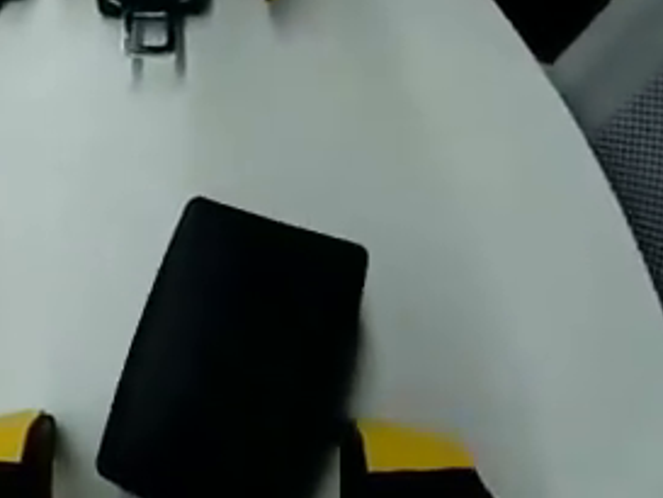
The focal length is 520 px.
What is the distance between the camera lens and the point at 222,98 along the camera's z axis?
18.7cm

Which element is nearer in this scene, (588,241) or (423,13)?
(588,241)

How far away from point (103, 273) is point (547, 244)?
159 mm

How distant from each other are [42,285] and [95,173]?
0.145ft

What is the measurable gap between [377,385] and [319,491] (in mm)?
35

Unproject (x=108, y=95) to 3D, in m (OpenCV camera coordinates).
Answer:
(-0.083, -0.058, 0.174)

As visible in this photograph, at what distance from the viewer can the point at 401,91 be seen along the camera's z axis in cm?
21.3

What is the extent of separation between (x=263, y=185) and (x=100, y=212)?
2.14 inches

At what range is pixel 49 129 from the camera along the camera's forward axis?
0.16 metres

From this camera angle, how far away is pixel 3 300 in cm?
12.6

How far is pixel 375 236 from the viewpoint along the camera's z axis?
0.17 metres

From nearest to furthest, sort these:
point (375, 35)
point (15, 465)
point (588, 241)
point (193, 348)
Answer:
point (15, 465) → point (193, 348) → point (588, 241) → point (375, 35)

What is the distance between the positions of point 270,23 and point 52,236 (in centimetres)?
14.0

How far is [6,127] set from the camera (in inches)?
6.13

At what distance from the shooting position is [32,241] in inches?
5.43

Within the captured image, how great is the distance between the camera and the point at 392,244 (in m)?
0.17

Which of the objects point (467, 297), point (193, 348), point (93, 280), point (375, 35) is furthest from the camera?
point (375, 35)

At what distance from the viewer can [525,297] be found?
6.86 inches

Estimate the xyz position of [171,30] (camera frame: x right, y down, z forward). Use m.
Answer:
(-0.065, -0.093, 0.198)

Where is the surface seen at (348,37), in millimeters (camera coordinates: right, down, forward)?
(11, -96, 226)

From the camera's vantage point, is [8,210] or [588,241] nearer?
[8,210]

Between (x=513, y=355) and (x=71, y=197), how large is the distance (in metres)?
0.15

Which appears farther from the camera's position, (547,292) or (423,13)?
(423,13)
